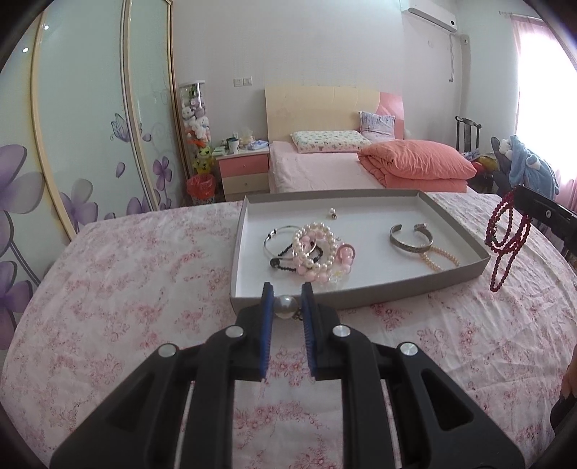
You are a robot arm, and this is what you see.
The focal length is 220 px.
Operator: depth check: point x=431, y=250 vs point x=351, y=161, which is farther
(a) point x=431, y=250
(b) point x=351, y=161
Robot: b
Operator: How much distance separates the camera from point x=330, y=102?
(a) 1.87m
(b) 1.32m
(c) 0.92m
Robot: a
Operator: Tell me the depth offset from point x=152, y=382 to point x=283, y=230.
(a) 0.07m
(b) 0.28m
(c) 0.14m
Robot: b
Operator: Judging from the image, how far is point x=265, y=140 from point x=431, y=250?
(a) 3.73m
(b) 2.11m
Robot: b
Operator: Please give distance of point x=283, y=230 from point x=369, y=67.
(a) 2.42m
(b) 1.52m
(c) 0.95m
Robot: a
